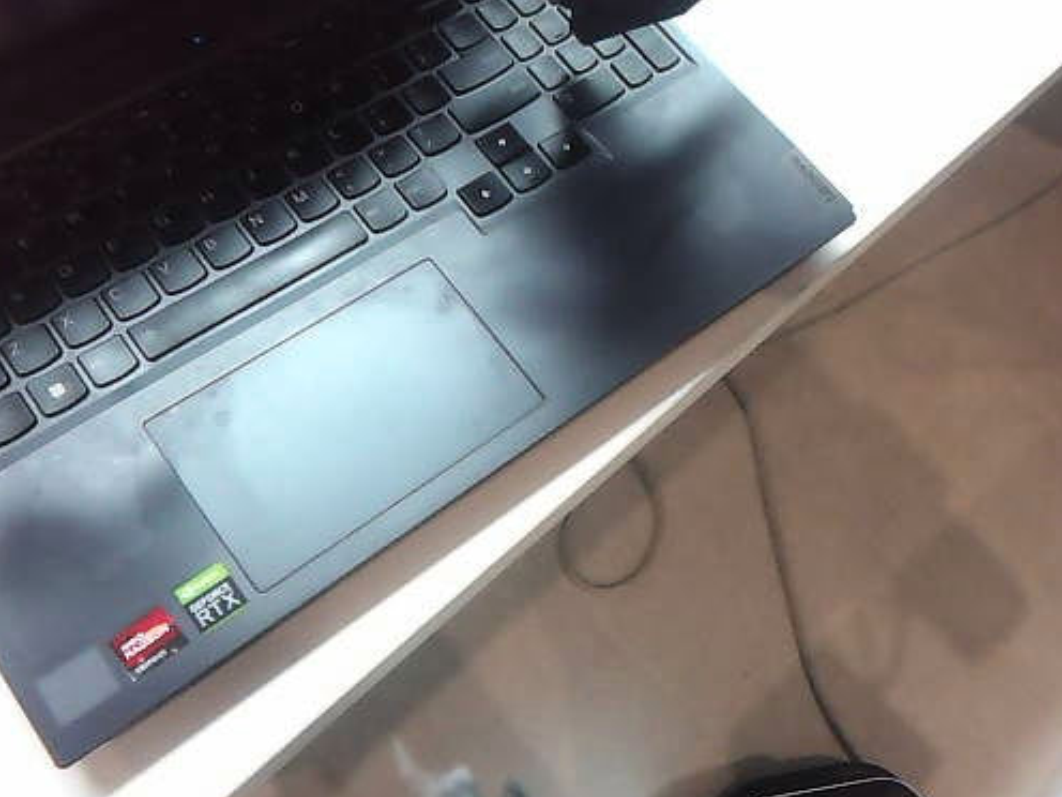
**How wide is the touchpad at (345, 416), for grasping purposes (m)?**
A grasp on the touchpad at (345, 416) requires a jaw opening of about 0.074 meters.

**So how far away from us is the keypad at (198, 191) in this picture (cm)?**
The range from the camera to the keypad at (198, 191) is 37.9 centimeters.

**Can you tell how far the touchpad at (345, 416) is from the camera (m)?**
The estimated depth of the touchpad at (345, 416) from the camera is 0.350 meters.

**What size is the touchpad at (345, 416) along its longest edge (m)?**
The longest measurement of the touchpad at (345, 416) is around 0.117 meters.

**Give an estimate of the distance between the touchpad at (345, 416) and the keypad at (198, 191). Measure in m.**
The straight-line distance between the touchpad at (345, 416) and the keypad at (198, 191) is 0.112 meters.

